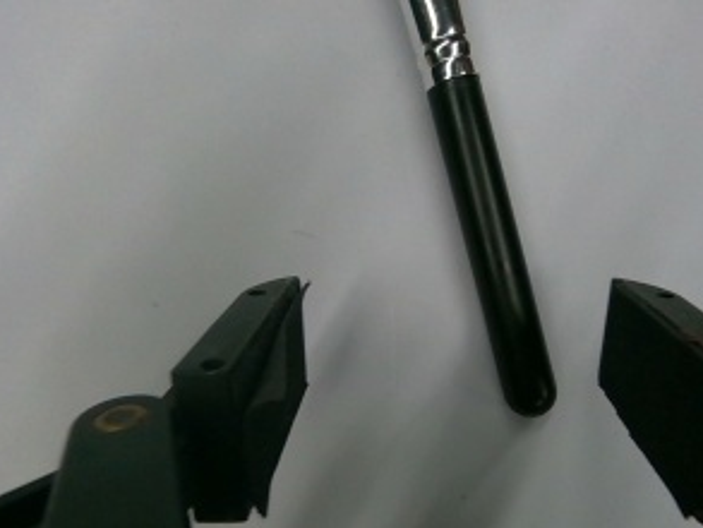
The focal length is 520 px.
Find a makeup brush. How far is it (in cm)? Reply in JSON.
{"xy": [488, 226], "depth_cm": 11.1}
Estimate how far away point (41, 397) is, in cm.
11.4
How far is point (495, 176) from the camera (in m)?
0.11
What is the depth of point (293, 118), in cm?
11.6
